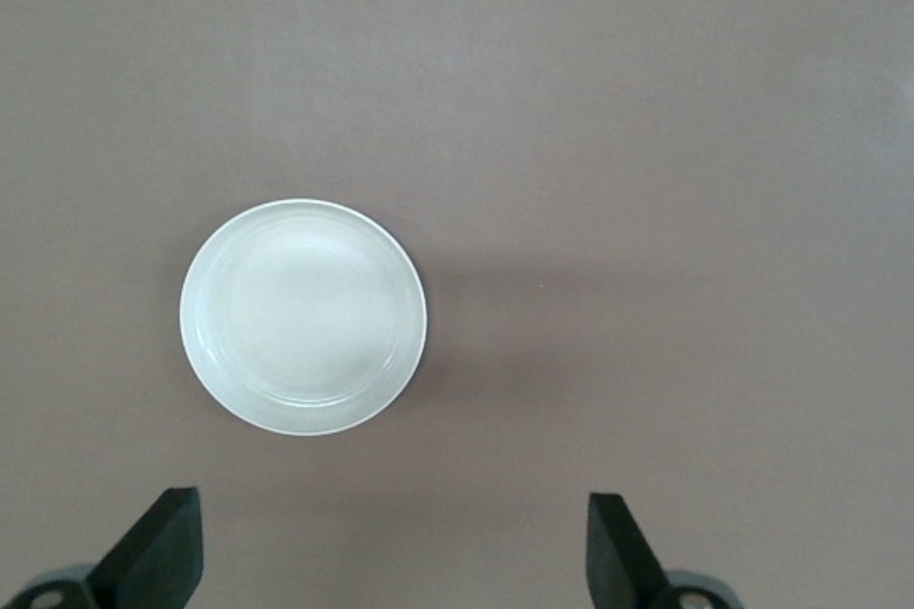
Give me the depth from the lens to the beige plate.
54.9 centimetres

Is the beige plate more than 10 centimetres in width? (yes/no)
Yes

